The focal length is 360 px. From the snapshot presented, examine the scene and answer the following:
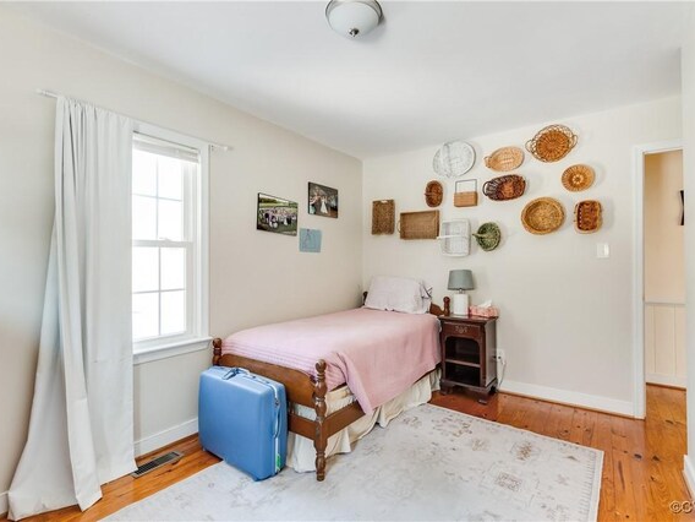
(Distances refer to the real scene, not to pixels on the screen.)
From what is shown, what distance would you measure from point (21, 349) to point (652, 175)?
517 centimetres

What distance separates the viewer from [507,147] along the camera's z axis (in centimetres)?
334

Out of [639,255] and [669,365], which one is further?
[669,365]

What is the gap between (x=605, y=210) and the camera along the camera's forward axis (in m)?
2.90

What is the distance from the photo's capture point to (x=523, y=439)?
7.97 feet

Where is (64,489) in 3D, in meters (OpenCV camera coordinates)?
(-1.43, 1.16, 1.85)

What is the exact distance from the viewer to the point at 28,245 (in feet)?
6.13

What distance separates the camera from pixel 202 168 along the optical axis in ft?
8.59

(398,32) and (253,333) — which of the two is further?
(253,333)

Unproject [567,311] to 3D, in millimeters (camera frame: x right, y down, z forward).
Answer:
(1908, 440, 3074)

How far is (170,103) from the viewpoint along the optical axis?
2.46m

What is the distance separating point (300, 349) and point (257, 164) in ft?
5.43

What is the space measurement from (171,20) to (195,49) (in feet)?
0.82

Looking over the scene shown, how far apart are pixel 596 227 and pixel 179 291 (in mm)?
3283

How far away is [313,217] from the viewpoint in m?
3.62

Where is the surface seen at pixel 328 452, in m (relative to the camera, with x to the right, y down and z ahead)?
(-0.11, 1.17, 2.19)

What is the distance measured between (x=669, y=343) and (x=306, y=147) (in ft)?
13.1

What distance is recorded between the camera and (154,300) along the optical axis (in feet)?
8.02

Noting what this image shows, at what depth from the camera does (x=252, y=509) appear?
1771 millimetres

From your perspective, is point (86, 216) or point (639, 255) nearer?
point (86, 216)

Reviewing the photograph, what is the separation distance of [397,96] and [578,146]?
65.1 inches

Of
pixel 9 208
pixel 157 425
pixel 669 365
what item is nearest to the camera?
pixel 9 208

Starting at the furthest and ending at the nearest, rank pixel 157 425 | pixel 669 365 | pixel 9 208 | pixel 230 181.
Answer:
pixel 669 365, pixel 230 181, pixel 157 425, pixel 9 208
